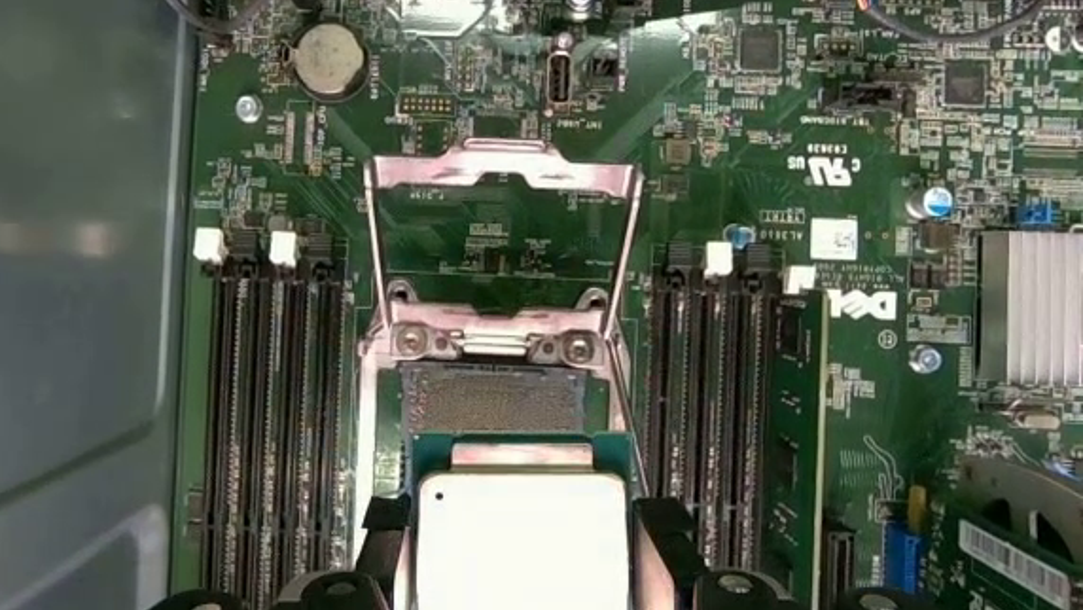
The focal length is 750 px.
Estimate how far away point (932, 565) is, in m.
0.189
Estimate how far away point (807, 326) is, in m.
0.185
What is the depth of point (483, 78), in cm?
21.6
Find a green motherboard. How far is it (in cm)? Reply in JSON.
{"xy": [765, 139], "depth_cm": 21.2}
